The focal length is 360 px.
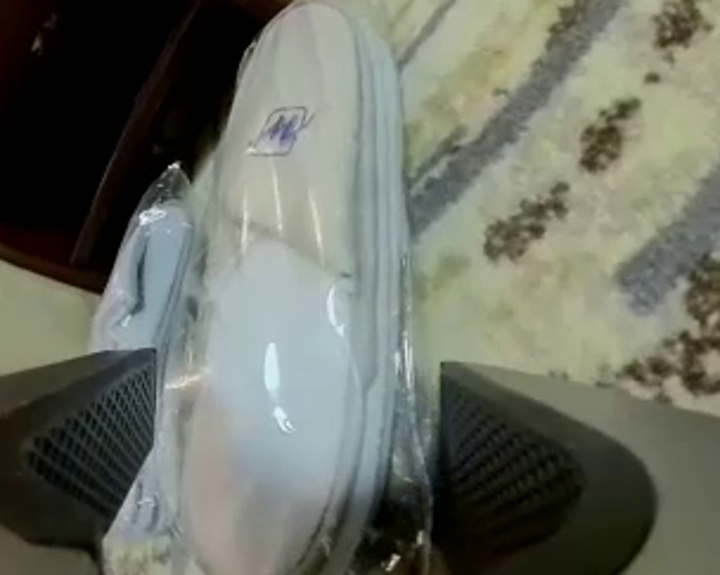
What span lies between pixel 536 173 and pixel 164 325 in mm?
263

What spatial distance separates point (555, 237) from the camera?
102 millimetres

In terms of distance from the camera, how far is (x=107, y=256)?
1.549 ft

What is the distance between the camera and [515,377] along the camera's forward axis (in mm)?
80

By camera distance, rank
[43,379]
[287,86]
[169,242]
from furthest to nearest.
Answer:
[169,242], [287,86], [43,379]

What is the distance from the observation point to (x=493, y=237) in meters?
0.117

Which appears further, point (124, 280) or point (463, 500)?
point (124, 280)

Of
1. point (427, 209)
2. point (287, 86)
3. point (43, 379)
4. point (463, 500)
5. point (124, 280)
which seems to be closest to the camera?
point (43, 379)

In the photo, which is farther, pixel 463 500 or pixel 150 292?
pixel 150 292

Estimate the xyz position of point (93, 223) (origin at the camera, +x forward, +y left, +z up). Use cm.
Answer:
(39.4, 35.4, 6.8)

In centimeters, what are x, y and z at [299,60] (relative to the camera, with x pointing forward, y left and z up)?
(11.5, 2.1, 8.5)

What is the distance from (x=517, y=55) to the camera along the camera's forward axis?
120 mm

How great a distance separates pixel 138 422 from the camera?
3.41 inches

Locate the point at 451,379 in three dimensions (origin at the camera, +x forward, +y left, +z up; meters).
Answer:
(0.089, -0.022, -0.022)

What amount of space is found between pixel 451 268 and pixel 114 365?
10.5 cm

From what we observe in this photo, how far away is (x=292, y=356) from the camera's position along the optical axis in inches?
4.01

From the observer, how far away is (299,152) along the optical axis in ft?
0.356

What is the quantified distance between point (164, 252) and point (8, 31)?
302 millimetres

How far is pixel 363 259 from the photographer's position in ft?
0.344

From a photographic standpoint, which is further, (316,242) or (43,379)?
(316,242)

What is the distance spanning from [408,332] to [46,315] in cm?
56.0

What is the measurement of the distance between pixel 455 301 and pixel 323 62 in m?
0.096
